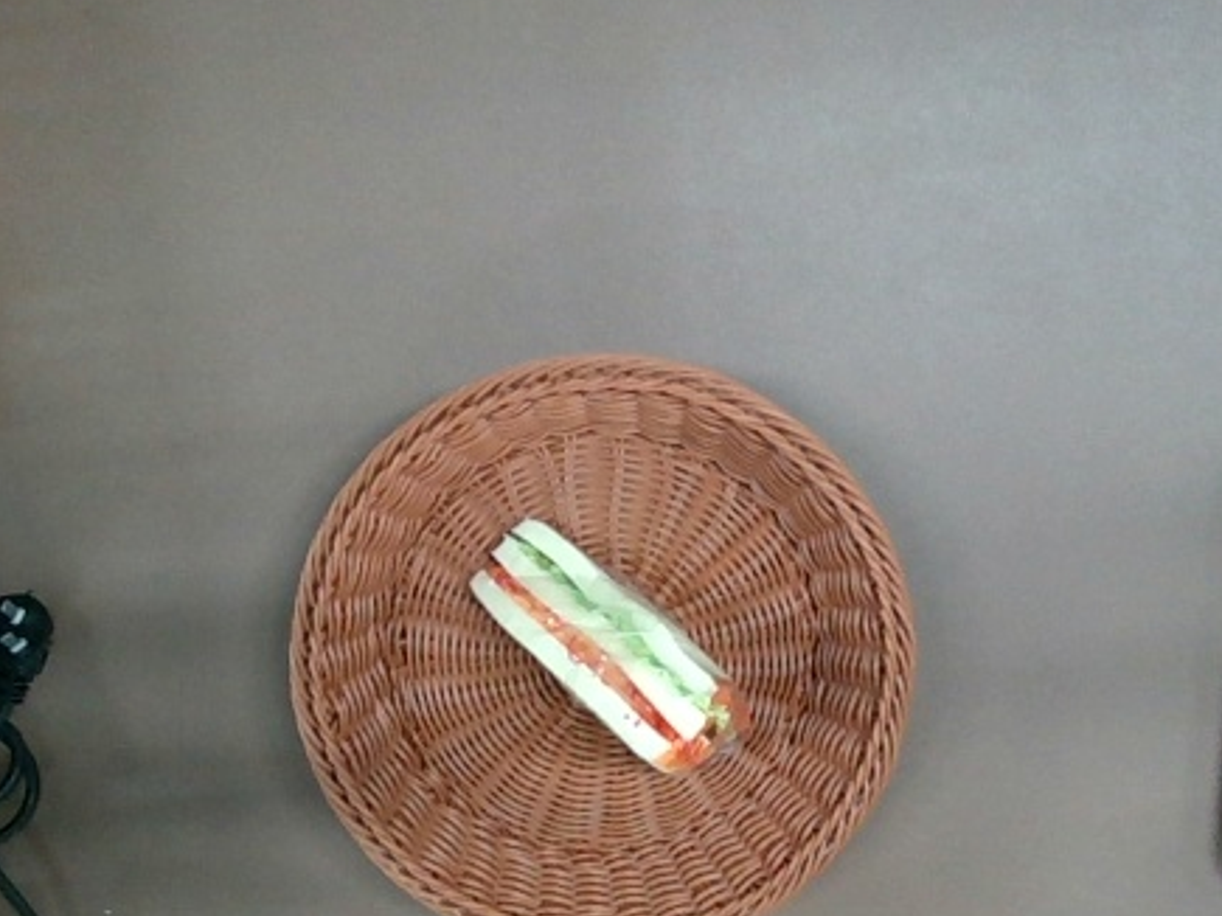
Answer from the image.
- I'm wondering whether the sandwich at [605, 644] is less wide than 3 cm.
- no
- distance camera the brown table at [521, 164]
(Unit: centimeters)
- Estimated at 51.9 cm.
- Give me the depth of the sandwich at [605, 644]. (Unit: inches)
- Its depth is about 18.3 in.
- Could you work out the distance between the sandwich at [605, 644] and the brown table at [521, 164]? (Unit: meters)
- ~0.236 m
